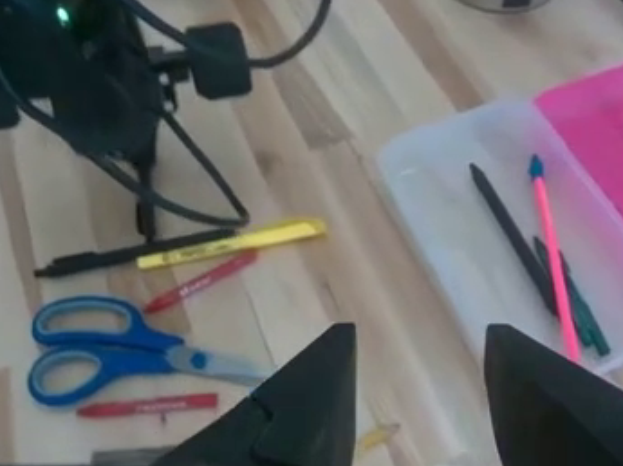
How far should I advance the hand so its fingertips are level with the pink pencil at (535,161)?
about 36 centimetres
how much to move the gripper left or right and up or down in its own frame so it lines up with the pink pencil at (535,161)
right by 12 centimetres, down by 4 centimetres
